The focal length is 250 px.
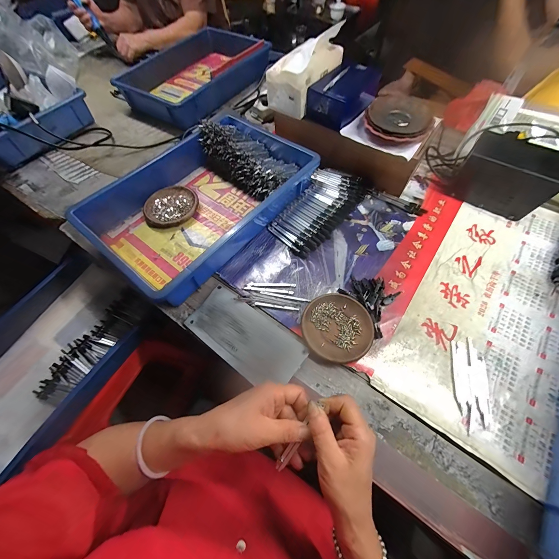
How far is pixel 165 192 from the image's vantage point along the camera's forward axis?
560 mm

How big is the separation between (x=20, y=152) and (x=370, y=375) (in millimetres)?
926

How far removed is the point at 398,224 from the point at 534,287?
0.25m

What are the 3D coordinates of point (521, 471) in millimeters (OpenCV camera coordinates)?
(313, 248, 320)

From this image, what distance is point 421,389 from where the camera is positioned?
1.204 ft

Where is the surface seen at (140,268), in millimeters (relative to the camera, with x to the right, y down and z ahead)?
(-265, -21, 473)

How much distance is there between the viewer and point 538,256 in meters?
0.47

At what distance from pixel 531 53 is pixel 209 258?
0.92 meters

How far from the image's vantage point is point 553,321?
411mm

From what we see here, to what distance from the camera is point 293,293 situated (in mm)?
452

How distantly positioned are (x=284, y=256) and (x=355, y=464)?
13.45 inches

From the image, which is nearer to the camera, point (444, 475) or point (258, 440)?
point (258, 440)

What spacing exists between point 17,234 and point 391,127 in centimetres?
146.1

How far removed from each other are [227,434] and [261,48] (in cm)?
98.8

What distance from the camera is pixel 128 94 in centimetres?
72.0

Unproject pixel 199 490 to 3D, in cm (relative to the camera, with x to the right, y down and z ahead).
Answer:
(-11.3, 30.0, 35.2)

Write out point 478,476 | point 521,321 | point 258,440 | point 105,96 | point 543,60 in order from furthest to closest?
point 105,96 → point 543,60 → point 521,321 → point 478,476 → point 258,440

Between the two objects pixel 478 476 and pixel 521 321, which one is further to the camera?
pixel 521 321

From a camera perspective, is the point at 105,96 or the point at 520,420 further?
the point at 105,96

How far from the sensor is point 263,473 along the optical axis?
1.334 ft

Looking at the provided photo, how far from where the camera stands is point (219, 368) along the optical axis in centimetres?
70.2

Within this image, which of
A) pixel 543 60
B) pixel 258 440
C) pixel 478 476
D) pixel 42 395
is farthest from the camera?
pixel 543 60

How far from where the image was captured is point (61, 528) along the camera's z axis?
0.22m
